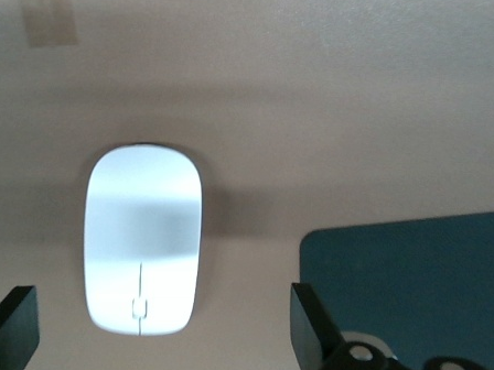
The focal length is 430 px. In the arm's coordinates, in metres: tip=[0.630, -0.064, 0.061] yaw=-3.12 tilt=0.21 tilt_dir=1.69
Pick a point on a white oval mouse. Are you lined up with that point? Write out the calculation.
White oval mouse: at (143, 192)
Going straight down, the gripper lands at: (170, 221)
Gap right in the image ~ -0.013 m
Gap up in the image ~ 0.015 m
Image right, in the arm's axes = (cos(yaw), sin(yaw)) = (cos(-3.12), sin(-3.12)) = (-1.000, -0.022)
Image up, in the arm's axes = (-sin(yaw), cos(yaw)) = (0.022, -1.000)
Move = gap right * image right + gap up * image up = -0.013 * (-1.000, -0.022) + 0.015 * (0.022, -1.000) = (0.013, -0.015) m
Goal = tip + move = (0.630, -0.064) + (0.013, -0.015) = (0.643, -0.079) m
Distance to move = sqrt(0.013**2 + (-0.015)**2) = 0.01985 m
Lined up (within 0.02 m)? 0.01985 < 0.02, so yes
